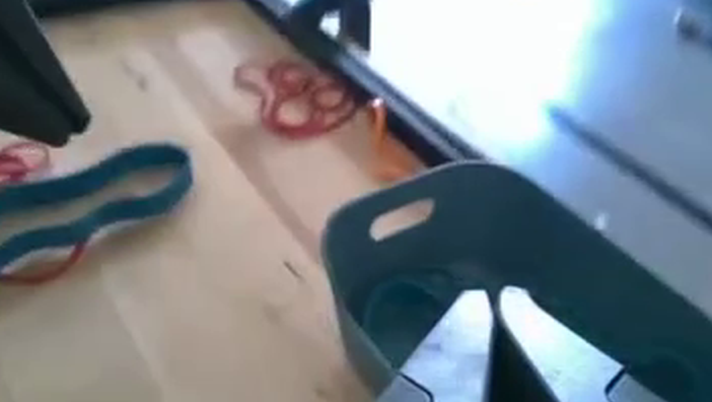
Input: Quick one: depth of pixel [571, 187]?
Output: 1.832 metres
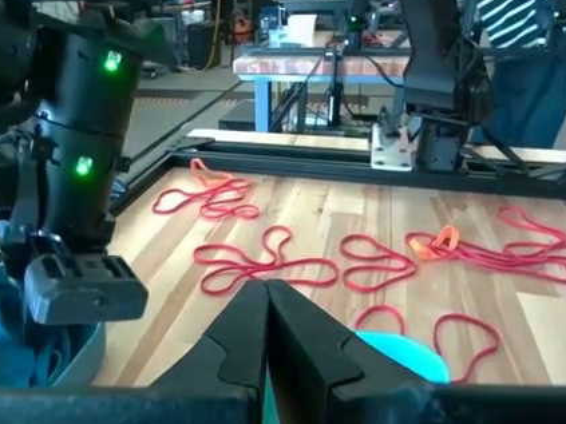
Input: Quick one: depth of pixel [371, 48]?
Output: 1.616 metres
